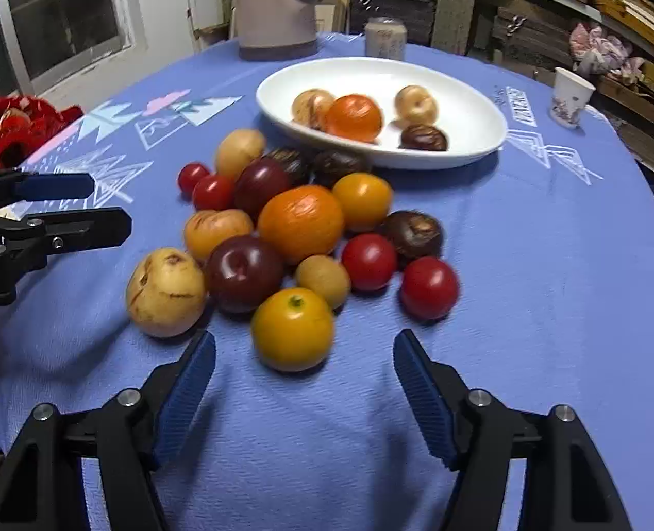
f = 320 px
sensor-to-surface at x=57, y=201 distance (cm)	23.1
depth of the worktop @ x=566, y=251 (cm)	19.5
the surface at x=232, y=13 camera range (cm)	121.6
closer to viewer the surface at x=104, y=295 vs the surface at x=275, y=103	surface at x=104, y=295
